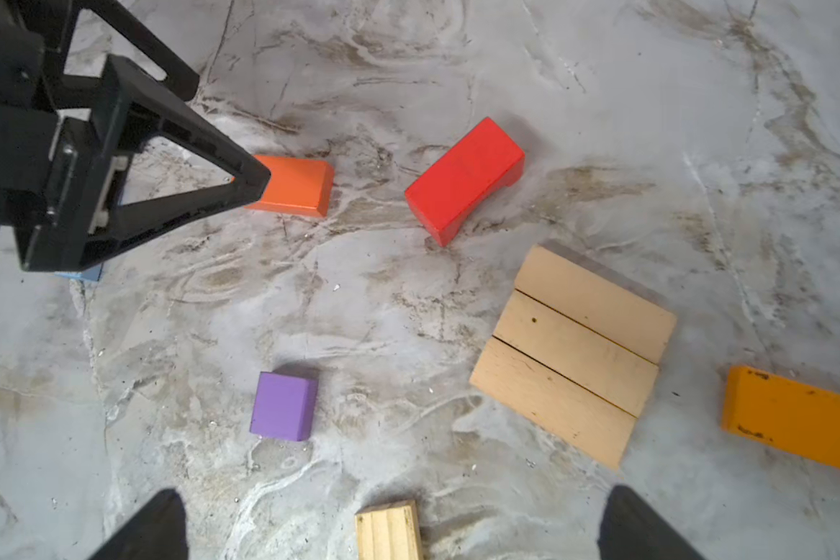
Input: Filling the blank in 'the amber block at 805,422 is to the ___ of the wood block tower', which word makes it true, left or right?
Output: Right.
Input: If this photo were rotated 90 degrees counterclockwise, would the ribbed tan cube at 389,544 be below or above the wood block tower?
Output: Below.
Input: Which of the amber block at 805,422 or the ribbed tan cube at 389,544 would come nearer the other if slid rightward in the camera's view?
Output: The ribbed tan cube.
